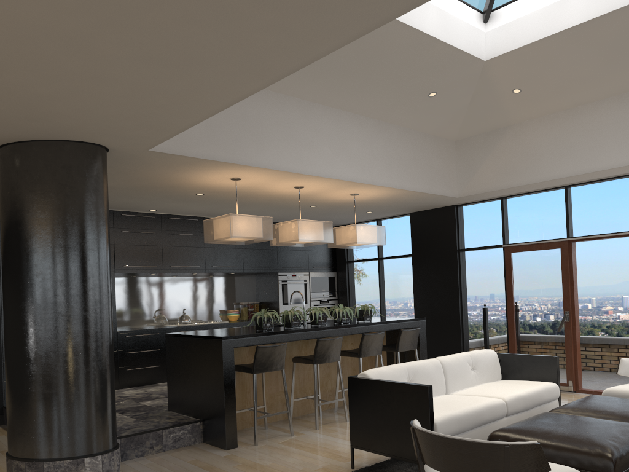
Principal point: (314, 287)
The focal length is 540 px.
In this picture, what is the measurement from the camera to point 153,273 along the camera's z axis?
8.04 metres

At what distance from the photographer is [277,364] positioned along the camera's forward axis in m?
5.45

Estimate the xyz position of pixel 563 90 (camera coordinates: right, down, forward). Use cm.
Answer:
(287, -228, 625)

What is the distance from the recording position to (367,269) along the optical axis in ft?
32.7

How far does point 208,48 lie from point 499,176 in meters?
5.38

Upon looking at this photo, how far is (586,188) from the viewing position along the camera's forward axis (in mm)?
7038

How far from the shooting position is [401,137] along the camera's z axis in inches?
275

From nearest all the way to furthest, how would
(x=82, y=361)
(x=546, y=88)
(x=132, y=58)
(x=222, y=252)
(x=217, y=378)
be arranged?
(x=132, y=58) → (x=82, y=361) → (x=217, y=378) → (x=546, y=88) → (x=222, y=252)

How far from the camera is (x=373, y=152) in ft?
21.7

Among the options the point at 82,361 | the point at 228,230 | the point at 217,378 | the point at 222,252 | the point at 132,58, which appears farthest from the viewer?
the point at 222,252

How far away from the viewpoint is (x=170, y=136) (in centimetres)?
432

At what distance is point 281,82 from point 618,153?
390cm

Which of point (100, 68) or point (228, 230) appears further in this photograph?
point (228, 230)

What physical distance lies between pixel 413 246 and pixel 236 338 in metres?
4.67

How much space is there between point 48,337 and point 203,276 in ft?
16.6

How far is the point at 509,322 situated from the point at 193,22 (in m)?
6.45

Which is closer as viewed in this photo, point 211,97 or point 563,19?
point 211,97

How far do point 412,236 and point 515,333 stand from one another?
2.35 metres

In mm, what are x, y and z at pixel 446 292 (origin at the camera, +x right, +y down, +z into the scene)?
(2090, 67, 8560)

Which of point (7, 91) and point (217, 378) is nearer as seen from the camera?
point (7, 91)

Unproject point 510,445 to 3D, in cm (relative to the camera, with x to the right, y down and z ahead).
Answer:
(94, 76, 261)

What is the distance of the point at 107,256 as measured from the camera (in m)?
4.53

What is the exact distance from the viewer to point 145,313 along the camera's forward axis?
858 cm
